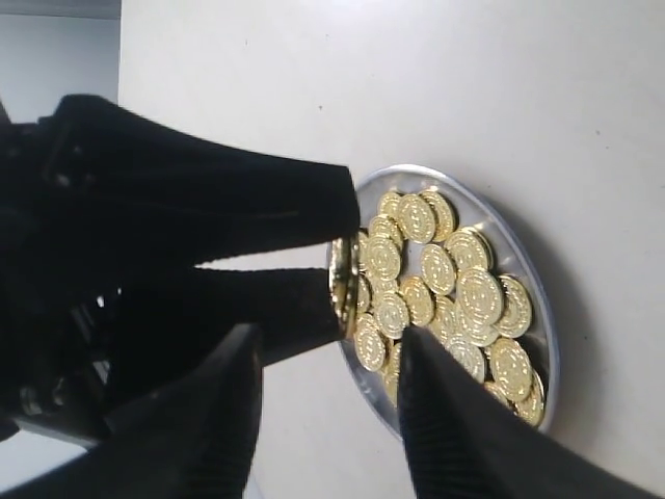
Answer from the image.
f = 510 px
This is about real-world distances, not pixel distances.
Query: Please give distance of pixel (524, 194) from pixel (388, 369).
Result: 6.9 in.
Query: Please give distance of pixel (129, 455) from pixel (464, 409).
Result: 1.9 in.
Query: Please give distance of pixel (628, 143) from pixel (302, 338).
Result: 6.4 in.
